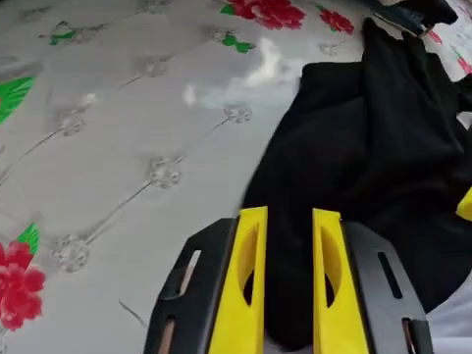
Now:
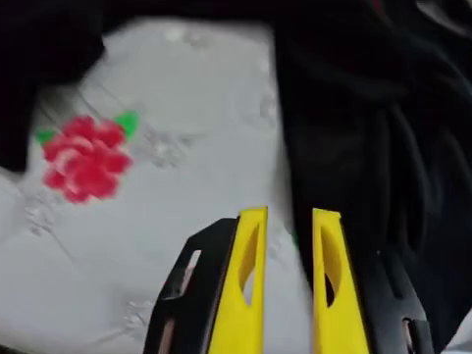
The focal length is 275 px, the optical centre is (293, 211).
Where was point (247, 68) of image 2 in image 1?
[126, 135]
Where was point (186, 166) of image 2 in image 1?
[94, 261]
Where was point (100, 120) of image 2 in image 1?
[7, 243]
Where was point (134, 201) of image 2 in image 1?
[60, 312]
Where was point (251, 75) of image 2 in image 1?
[131, 141]
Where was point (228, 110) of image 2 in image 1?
[116, 189]
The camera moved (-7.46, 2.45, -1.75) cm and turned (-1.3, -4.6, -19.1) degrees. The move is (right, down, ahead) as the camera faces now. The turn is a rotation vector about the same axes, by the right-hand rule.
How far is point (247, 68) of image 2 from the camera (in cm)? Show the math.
Same point in image 1: (126, 135)
Lens distortion: too large to triangulate
Depth ~ 30.3 cm
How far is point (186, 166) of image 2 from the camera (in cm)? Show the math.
Same point in image 1: (94, 261)
Lens distortion: too large to triangulate
Depth ~ 25.6 cm
